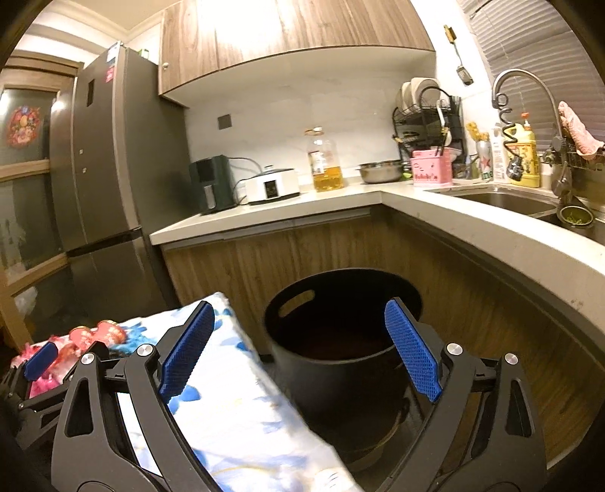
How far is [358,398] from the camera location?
0.22m

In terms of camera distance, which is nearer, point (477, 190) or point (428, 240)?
point (428, 240)

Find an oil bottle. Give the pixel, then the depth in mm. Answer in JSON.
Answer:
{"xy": [325, 163], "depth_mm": 1111}

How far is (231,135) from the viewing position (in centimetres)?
128.7

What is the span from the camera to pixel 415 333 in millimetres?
82

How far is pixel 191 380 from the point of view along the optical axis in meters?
0.28

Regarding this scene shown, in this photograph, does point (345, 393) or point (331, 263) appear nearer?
point (345, 393)

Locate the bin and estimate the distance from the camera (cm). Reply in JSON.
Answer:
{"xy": [340, 341], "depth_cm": 42.8}

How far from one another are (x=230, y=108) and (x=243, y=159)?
367mm

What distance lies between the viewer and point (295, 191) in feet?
3.68

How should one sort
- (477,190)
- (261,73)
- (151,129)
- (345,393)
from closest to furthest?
(345,393), (477,190), (151,129), (261,73)

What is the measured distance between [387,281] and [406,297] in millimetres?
49

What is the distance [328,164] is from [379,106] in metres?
0.59

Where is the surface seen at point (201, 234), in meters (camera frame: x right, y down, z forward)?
(-0.396, -0.025, 0.869)

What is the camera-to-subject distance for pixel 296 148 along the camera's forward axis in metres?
1.30

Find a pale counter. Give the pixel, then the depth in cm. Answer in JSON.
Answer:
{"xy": [492, 231], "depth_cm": 23.7}

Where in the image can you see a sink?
(507, 197)

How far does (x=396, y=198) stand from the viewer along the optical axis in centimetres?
62.9

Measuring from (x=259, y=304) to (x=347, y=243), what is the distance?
0.45m

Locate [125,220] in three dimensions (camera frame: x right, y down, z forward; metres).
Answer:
(-0.704, -0.081, 0.733)

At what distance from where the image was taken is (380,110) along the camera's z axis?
1215 millimetres
